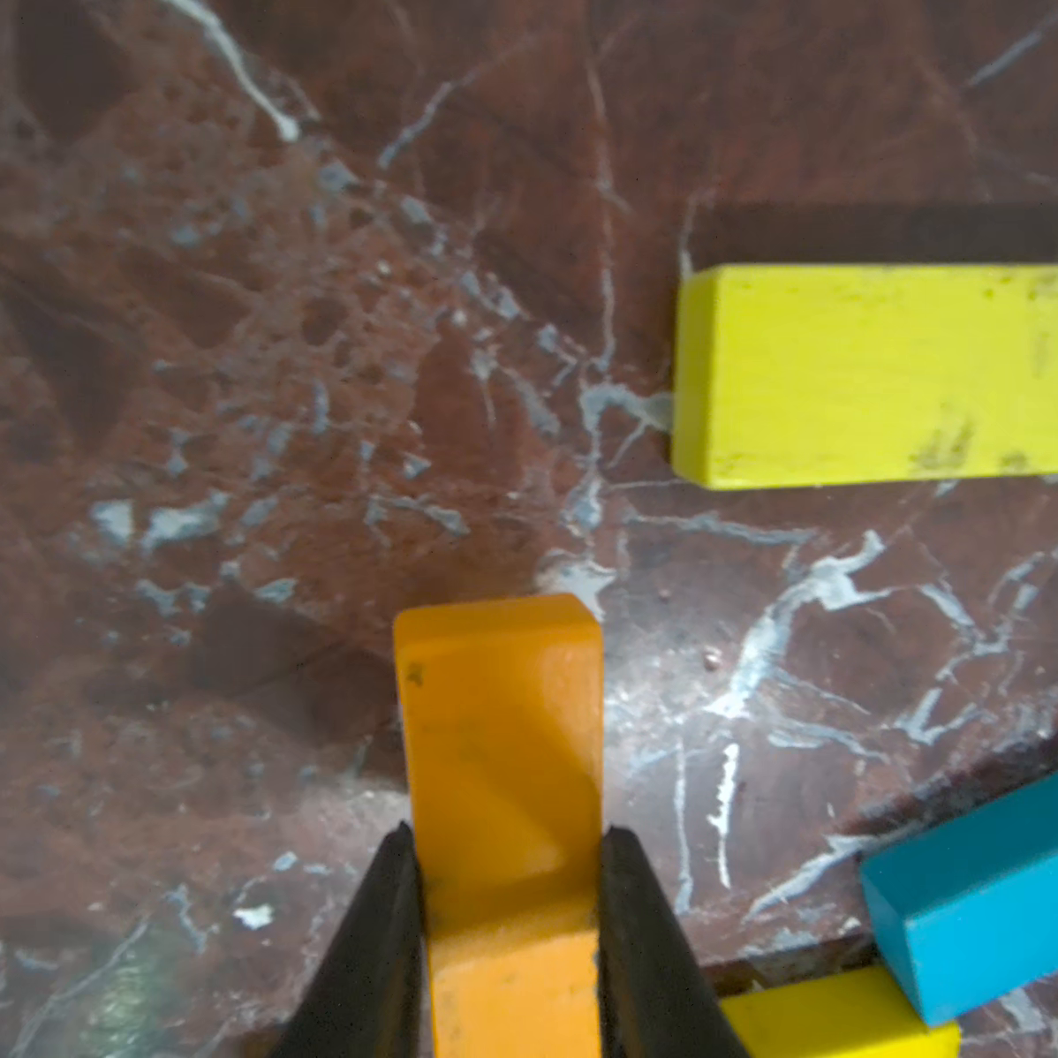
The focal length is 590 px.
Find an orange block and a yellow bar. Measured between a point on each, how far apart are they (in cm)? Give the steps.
Orange block: pixel (501, 666), depth ≈ 8.1 cm
Yellow bar: pixel (848, 375), depth ≈ 8.4 cm
Difference across the image ≈ 6.2 cm
Depth difference = 8.4 - 8.1 = 0.3 cm
Total distance = sqrt(difference across the image^2 + depth difference^2) = sqrt(6.2^2 + 0.3^2) = 6.2 cm
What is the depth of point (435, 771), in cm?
8.2
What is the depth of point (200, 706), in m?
0.100
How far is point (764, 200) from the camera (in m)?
0.091
